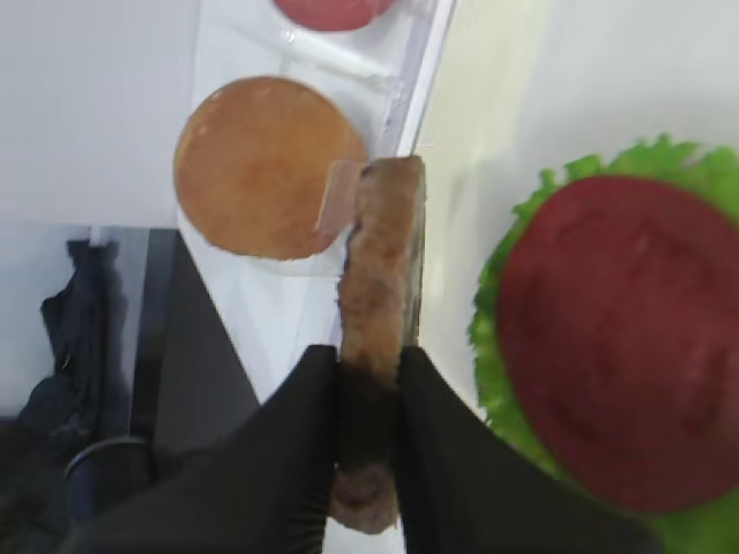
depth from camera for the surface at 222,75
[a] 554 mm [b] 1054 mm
a
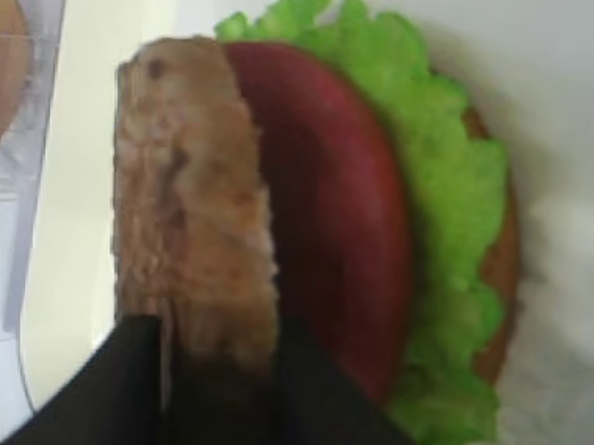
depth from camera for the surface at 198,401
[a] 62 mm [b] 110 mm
b
